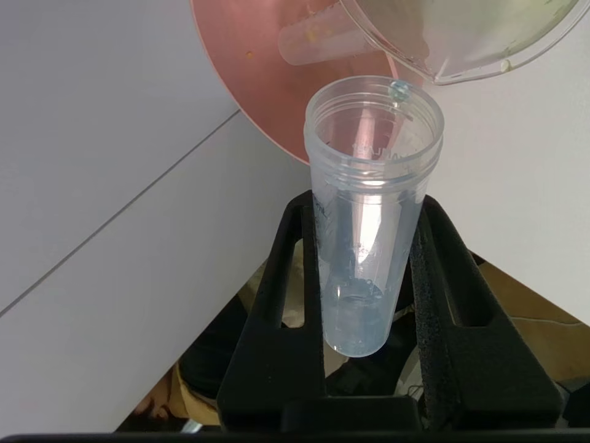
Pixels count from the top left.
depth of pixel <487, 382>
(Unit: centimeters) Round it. 6 cm
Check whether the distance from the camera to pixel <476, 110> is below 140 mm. nope
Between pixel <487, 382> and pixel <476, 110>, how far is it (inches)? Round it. 9 in
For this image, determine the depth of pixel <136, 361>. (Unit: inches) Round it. 22 in
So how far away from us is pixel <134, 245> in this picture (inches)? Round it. 17 in
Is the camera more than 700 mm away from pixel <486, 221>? nope
